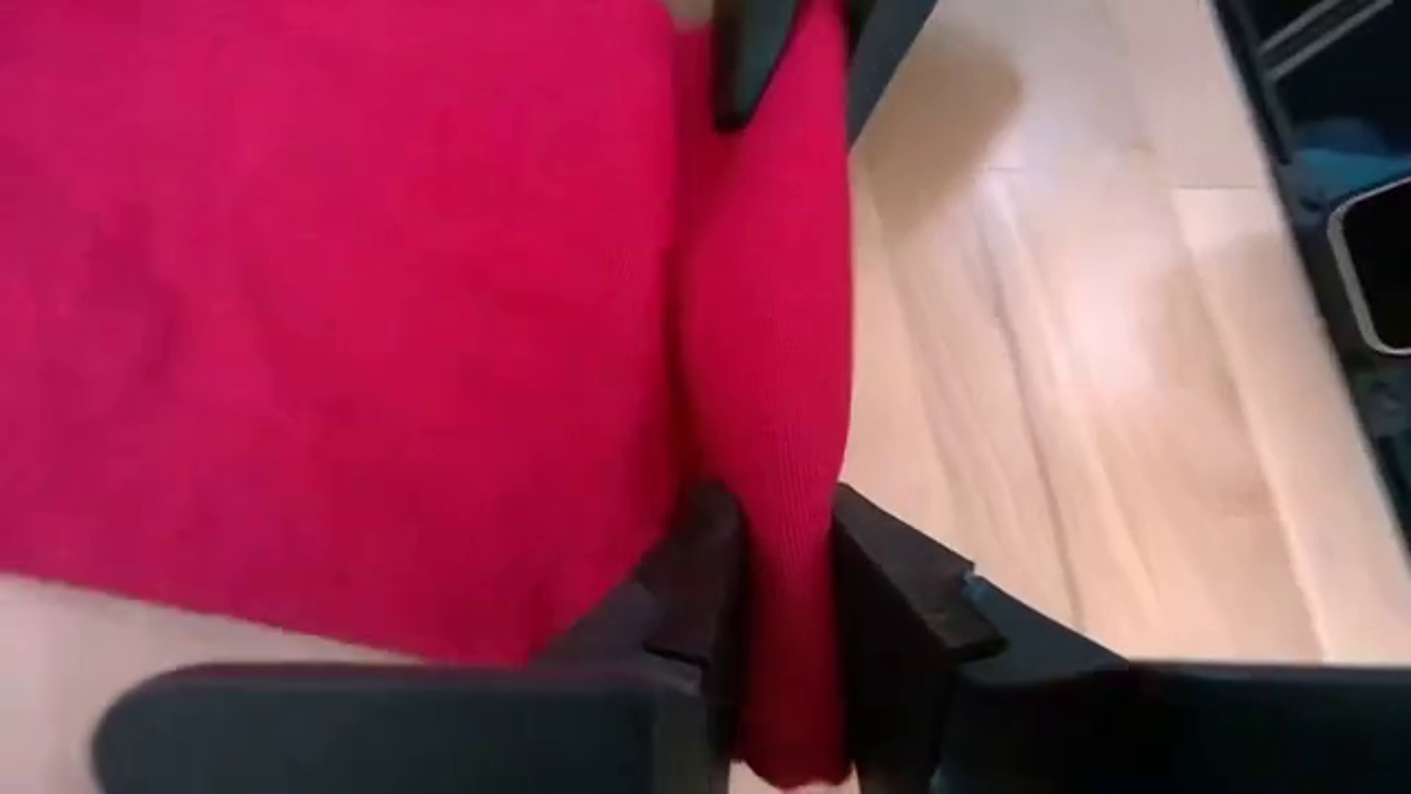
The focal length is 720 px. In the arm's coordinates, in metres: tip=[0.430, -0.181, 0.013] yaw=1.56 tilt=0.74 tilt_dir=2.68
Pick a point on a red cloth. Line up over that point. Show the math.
Red cloth: at (408, 272)
Spot straight below the gripper: (721, 545)
Offset right in the image ≈ -0.058 m
Offset up in the image ≈ 0.044 m
Image right, in the arm's axes = (cos(yaw), sin(yaw)) = (cos(1.56), sin(1.56)) = (0.011, 1.000)
Image up, in the arm's axes = (-sin(yaw), cos(yaw)) = (-1.000, 0.011)
Move = offset right · image right + offset up · image up = -0.058 · (0.011, 1.000) + 0.044 · (-1.000, 0.011) = (-0.045, -0.058) m
Target = tip + move = (0.430, -0.181) + (-0.045, -0.058) = (0.385, -0.239) m
Length of the move = √((-0.045)² + (-0.058)²) = 0.073 m
Lined up before moving (within 0.02 m)? 0.073 ≥ 0.02, so no
